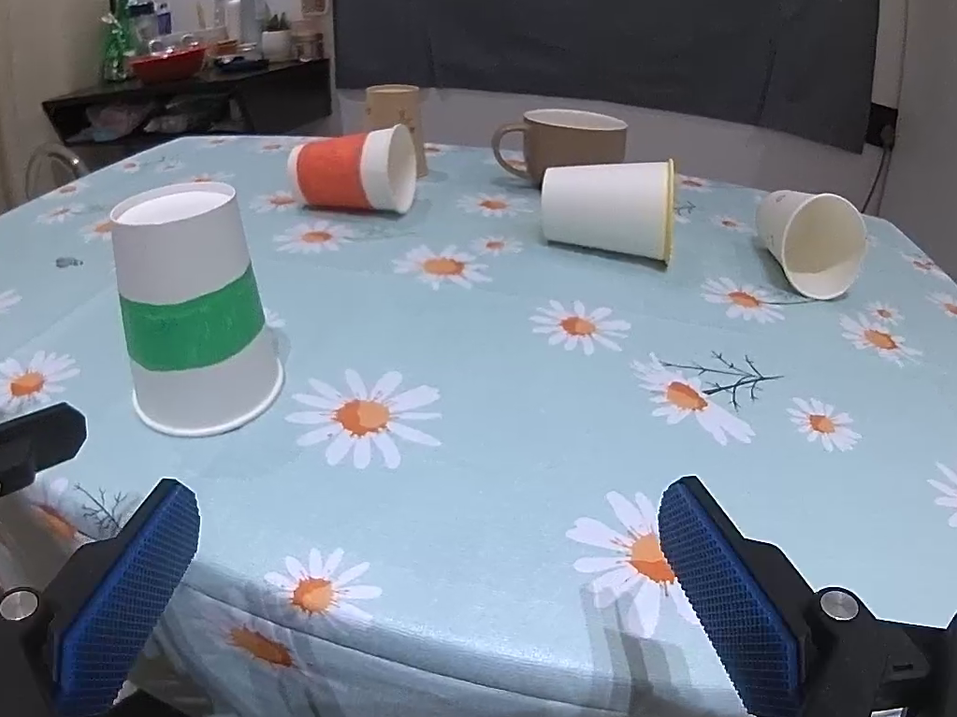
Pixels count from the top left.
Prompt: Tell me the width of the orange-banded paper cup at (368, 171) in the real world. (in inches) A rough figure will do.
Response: About 2 inches.

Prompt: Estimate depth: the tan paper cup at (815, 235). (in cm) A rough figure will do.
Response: Estimated at 33 centimeters.

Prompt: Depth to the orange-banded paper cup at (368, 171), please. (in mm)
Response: Approximately 419 millimeters.

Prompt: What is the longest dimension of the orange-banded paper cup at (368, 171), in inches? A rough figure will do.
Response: close to 4 inches

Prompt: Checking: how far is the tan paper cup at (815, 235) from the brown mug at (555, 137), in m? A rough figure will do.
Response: Looks like 0.24 meters.

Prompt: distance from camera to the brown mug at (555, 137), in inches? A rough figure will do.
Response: Depth: 19 inches.

